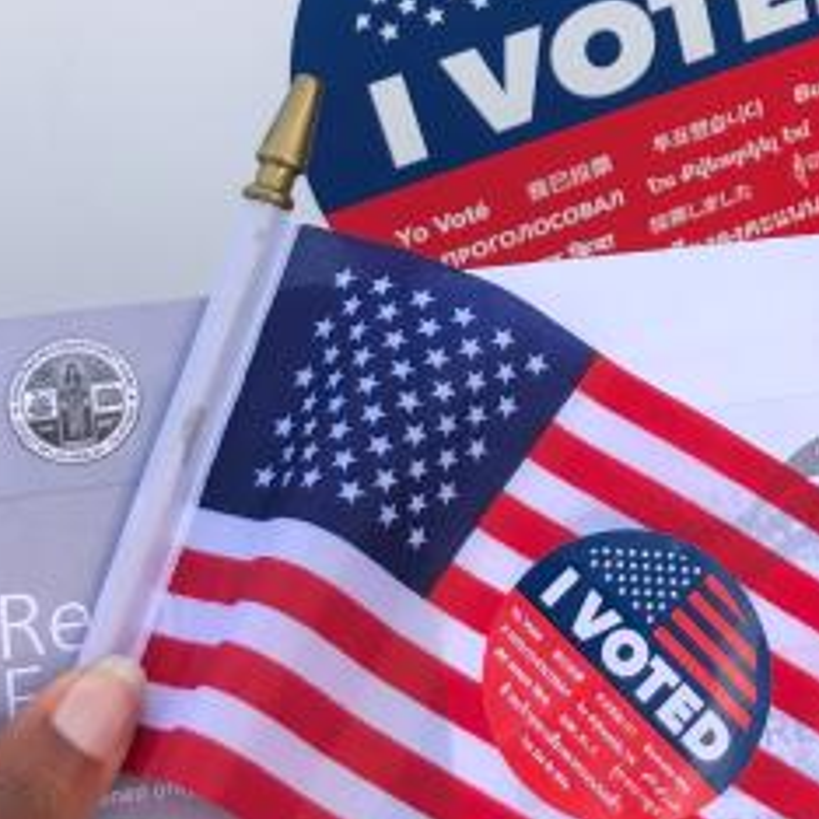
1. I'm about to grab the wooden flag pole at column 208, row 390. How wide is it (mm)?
My estimate is 9 mm.
